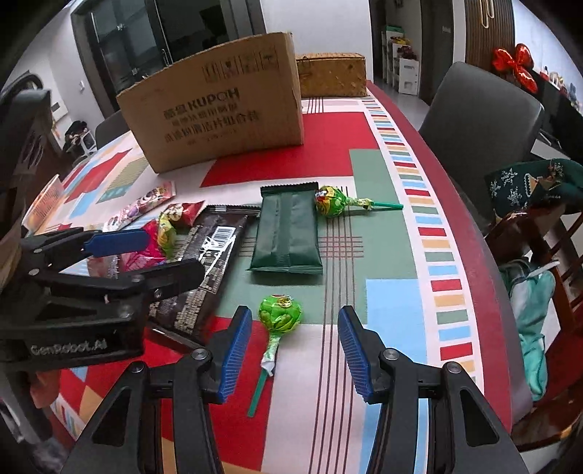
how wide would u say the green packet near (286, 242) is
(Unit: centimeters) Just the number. 4.7
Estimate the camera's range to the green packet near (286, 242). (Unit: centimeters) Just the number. 16.4
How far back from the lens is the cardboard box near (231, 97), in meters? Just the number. 0.202
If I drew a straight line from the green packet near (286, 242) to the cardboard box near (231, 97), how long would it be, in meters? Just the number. 0.182
